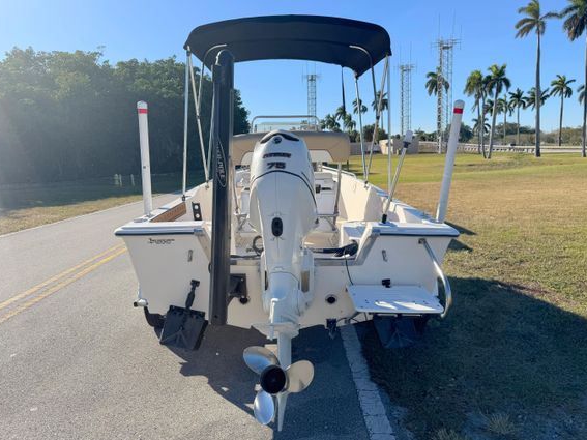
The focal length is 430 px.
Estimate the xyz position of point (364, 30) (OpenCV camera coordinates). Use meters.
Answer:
(0.64, -1.70, 3.88)

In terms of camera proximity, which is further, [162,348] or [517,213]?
[517,213]

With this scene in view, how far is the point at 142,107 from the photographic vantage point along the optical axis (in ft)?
11.6

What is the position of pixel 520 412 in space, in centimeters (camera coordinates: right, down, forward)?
(146, 124, 280)

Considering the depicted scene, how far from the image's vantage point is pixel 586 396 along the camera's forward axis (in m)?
2.95

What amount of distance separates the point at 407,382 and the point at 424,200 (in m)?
11.4

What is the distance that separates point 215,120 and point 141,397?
2.09m

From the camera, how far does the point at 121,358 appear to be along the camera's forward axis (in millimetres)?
3733

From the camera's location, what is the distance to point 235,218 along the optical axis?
4.88 m

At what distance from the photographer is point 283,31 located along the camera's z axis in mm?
4069

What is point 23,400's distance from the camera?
10.3 feet

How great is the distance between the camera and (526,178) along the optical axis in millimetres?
21419

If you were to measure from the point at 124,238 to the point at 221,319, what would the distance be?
44.5 inches

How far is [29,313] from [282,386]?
4.06 meters

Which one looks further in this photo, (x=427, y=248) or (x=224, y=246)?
(x=427, y=248)

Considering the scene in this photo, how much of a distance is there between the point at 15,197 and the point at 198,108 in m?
19.1

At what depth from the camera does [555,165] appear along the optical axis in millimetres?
28825

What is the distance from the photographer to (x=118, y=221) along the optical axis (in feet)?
37.4

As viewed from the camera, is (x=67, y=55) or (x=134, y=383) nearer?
(x=134, y=383)

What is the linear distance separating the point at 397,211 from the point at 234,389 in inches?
87.0

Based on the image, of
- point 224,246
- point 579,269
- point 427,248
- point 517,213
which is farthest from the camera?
point 517,213

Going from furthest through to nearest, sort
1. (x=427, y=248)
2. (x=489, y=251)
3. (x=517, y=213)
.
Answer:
(x=517, y=213), (x=489, y=251), (x=427, y=248)

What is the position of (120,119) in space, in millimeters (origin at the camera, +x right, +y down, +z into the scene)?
(-12718, -7386, 31489)
